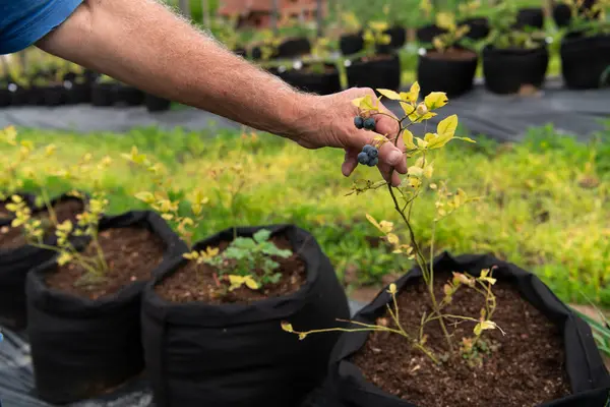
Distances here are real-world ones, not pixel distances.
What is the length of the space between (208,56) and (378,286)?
58.0 inches

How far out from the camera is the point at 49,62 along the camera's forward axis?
8703 mm

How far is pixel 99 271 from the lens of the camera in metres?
2.11

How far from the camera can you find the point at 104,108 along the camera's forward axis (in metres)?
6.00

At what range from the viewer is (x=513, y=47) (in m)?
4.12

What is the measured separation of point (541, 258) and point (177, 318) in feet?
5.05

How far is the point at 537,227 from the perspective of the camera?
8.41 ft

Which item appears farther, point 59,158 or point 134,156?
point 59,158

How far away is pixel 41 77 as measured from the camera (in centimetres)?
779

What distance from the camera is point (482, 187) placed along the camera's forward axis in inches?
119

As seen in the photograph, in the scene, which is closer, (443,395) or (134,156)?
(443,395)

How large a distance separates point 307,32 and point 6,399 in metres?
6.24

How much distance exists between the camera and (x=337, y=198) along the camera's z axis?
120 inches

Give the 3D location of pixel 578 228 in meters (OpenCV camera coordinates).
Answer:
(1.17, 0.11, 2.51)

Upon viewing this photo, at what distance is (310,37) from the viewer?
7359 millimetres

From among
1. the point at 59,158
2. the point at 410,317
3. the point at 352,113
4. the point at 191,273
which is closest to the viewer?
the point at 352,113

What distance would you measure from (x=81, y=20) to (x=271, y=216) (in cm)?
185

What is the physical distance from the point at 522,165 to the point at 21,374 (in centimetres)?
255

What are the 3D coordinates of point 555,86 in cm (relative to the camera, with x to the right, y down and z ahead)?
(175, -81, 411)

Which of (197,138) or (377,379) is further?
(197,138)

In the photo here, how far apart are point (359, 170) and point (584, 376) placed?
6.91 ft

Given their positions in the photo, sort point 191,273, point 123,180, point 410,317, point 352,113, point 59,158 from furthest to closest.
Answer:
1. point 59,158
2. point 123,180
3. point 191,273
4. point 410,317
5. point 352,113

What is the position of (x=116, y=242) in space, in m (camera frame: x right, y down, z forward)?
(-0.74, 0.15, 2.31)
